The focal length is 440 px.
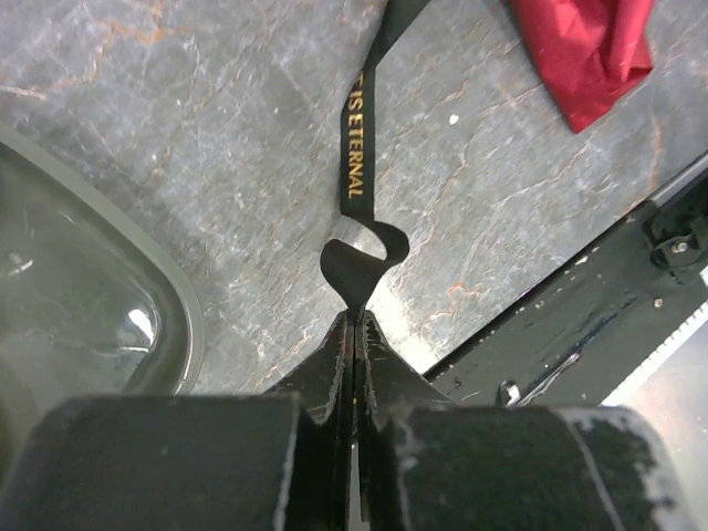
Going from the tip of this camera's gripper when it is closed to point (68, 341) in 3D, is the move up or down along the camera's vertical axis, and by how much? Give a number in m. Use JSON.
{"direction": "down", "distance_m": 0.026}

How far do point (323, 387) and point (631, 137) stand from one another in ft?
1.375

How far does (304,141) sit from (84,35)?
0.487 feet

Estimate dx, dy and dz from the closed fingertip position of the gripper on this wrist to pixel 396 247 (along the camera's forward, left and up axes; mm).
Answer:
(165, -28, 33)

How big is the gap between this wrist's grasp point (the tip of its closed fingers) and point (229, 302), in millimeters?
164

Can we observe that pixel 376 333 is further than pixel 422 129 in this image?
No

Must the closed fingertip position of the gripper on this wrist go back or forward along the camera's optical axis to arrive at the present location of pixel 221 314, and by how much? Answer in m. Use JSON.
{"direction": "forward", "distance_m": 0.139}

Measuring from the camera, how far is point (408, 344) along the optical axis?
32.6cm

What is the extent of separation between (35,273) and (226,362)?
12.4 centimetres

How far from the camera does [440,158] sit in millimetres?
334

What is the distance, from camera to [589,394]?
0.367m

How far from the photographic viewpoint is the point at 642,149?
391mm

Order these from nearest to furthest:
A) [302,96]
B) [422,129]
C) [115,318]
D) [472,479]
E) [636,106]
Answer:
[472,479] → [115,318] → [302,96] → [422,129] → [636,106]

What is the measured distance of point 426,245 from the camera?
33.0cm

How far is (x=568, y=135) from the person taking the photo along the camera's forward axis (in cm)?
36.8

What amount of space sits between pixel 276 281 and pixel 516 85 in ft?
0.823

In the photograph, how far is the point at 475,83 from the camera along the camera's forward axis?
1.126 feet

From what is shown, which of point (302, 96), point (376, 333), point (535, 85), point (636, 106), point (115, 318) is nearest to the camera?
point (376, 333)

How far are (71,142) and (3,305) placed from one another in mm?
105

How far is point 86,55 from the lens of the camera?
0.267 m

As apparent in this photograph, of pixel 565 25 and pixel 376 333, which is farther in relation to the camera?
pixel 565 25

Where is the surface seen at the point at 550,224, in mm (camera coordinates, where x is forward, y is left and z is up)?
(362, -160, 37)

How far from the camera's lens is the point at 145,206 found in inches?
10.84

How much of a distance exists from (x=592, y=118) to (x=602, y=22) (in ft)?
0.227

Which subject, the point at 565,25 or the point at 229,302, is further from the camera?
the point at 565,25

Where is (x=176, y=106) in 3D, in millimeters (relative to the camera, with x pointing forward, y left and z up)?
(281, 120, 105)

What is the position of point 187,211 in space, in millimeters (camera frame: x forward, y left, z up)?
(283, 113, 36)
